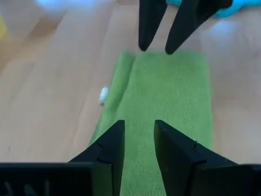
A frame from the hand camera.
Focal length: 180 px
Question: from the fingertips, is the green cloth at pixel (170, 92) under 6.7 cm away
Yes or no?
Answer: no

